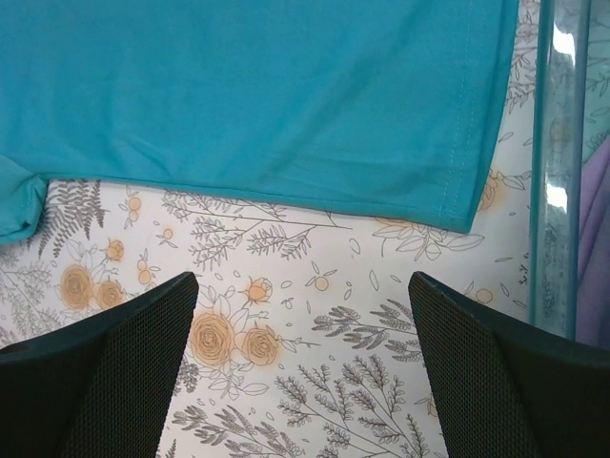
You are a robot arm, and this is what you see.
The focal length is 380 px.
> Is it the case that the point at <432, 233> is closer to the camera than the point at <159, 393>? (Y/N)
N
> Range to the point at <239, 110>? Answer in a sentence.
The point at <239, 110> lies at roughly 27.0 centimeters from the camera.
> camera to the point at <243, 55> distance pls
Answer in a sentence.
Seen from the camera, the point at <243, 55> lies at a depth of 27.1 centimeters.
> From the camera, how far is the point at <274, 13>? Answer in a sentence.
From where the picture was taken, the point at <274, 13> is about 26.3 centimeters away.
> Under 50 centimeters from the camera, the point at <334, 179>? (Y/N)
Y
